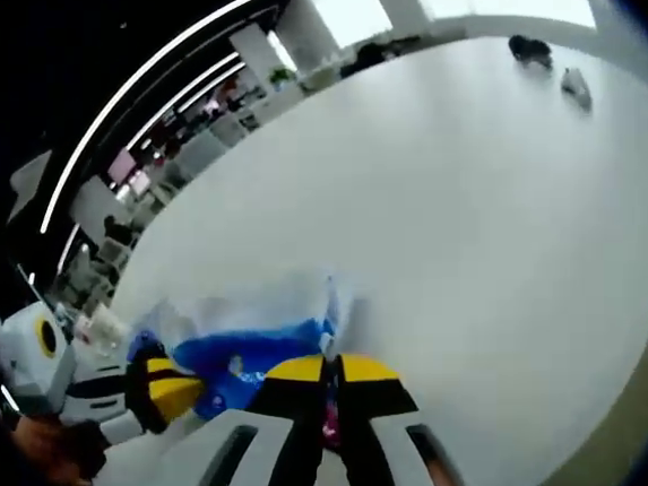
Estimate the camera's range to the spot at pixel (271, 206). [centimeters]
34cm

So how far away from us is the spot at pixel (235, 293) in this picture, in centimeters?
25cm

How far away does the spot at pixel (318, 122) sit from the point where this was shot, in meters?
0.54m

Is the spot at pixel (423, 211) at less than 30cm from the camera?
yep

